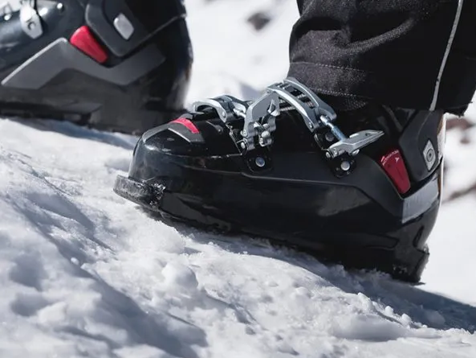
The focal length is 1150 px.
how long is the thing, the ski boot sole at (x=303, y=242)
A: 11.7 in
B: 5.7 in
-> A
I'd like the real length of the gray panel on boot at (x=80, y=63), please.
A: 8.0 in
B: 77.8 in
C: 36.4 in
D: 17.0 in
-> A
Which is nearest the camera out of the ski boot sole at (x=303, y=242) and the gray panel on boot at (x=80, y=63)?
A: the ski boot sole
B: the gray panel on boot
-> A
